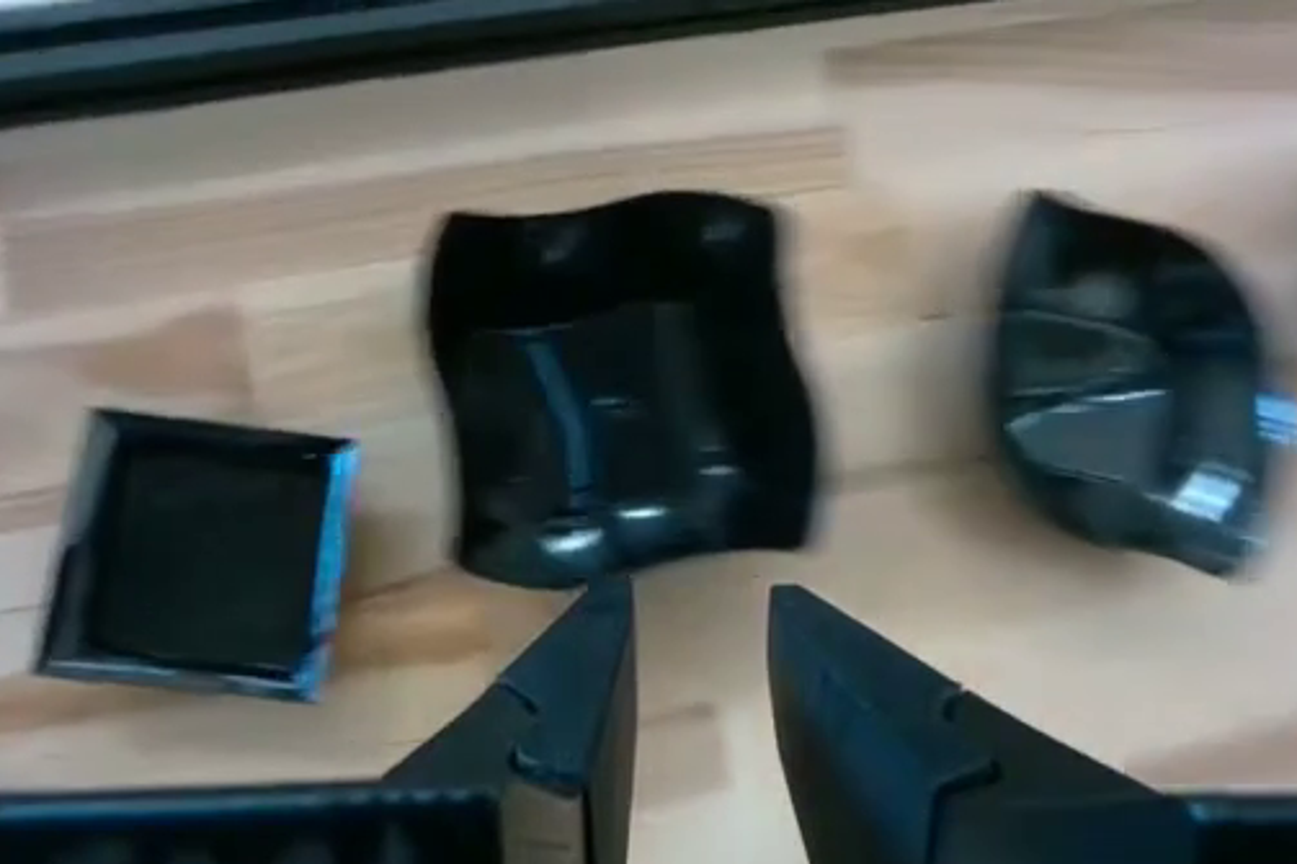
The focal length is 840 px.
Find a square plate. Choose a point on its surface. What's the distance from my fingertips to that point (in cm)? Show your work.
Where the fingertips would meet: pixel (714, 618), depth ≈ 11.0 cm
Square plate: pixel (197, 581), depth ≈ 19.9 cm
Forward = object depth - fingertip depth = 19.9 - 11.0 = 8.9 cm
Right of the fingertips ≈ -11.5 cm
Down from the fingertips ≈ 0.7 cm
Total distance = √(forward² + right² + down²) = √(8.9² + (-11.5)² + 0.7²) = 14.6 cm
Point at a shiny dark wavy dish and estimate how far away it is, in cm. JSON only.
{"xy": [1140, 413], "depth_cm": 21.5}
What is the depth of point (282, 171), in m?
0.224
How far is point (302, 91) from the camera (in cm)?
22.8
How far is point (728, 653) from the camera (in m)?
0.219
